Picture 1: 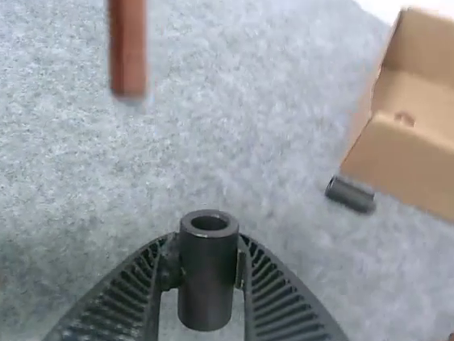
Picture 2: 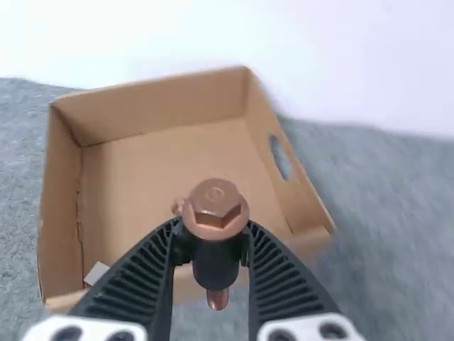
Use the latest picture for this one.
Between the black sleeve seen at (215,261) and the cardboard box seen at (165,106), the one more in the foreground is the black sleeve.
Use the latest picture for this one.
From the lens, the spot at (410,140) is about 15.1 inches away.
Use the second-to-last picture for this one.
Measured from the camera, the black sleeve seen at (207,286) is 4.7 inches away.
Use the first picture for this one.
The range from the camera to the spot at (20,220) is 9.8 inches.
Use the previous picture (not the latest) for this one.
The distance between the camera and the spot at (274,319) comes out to 3.5 inches.
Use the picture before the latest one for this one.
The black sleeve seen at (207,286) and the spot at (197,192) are 6.6 inches apart.
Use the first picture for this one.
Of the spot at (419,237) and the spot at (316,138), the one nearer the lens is the spot at (419,237).
